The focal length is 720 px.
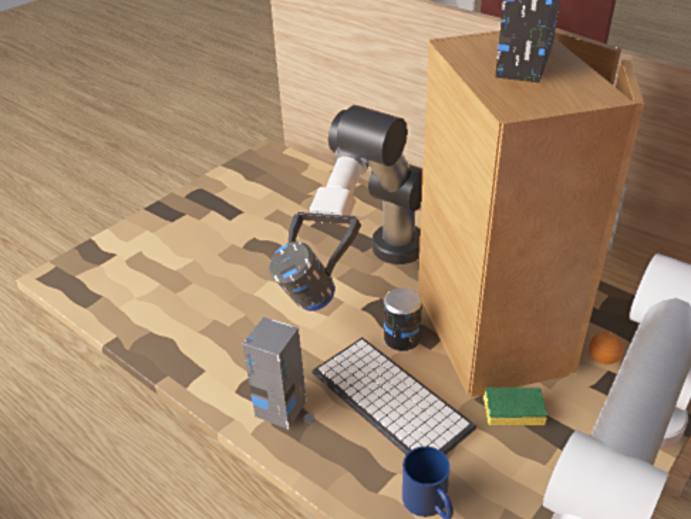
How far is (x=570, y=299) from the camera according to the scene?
1219 mm

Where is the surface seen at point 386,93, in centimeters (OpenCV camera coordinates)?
(10.3, -41.9, 180.3)

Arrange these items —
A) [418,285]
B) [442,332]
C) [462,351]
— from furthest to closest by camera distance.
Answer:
[418,285] → [442,332] → [462,351]

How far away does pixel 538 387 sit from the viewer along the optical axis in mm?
1297

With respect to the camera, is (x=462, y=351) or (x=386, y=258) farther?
(x=386, y=258)

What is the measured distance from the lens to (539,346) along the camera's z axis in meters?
1.277

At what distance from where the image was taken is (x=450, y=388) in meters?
1.338

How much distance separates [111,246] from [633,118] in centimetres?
120.7

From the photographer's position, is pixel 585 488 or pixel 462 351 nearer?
pixel 585 488

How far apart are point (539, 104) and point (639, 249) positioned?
0.681 metres

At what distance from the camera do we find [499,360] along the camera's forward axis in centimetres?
127.4

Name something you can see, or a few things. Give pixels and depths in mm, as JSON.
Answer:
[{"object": "sponge", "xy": [515, 405], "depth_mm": 1266}, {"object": "can", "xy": [403, 319], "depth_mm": 1356}, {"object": "mug", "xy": [427, 471], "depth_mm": 1175}, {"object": "jar", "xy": [302, 276], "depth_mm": 1278}]

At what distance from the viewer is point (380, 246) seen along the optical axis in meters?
1.624

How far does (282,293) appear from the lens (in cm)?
156.4

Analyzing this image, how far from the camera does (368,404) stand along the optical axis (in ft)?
4.248

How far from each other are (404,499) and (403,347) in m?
0.338

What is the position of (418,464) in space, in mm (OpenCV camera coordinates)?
(120, 334, 1162)

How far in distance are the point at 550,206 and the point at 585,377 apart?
0.431 m
